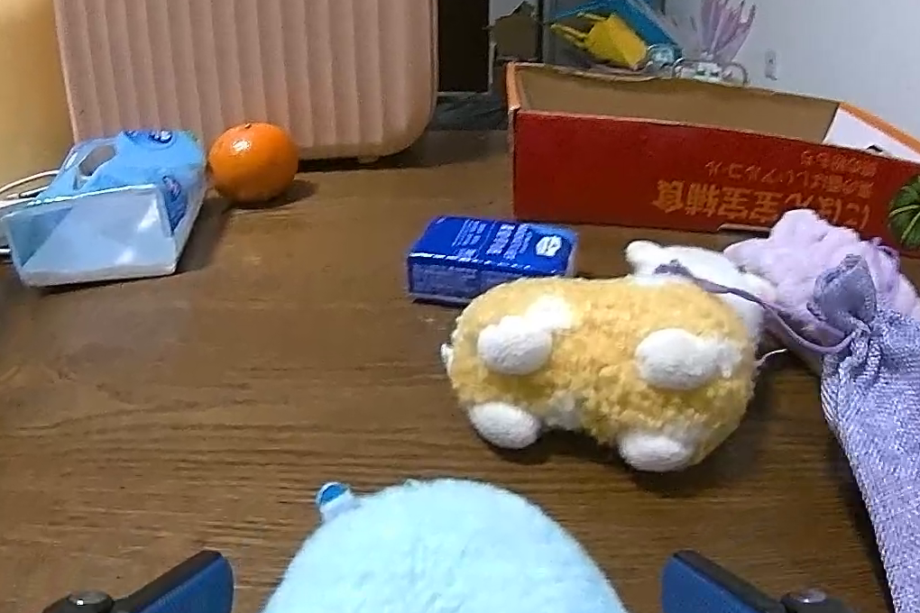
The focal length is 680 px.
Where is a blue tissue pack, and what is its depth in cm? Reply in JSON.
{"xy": [119, 206], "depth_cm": 32.5}
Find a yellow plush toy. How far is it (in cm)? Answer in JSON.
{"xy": [645, 361], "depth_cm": 18.9}
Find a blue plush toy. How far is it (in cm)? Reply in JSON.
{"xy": [435, 609], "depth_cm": 11.2}
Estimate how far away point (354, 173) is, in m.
0.494
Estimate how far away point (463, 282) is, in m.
0.303
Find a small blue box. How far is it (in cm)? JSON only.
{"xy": [460, 260], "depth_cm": 30.0}
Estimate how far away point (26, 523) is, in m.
0.199
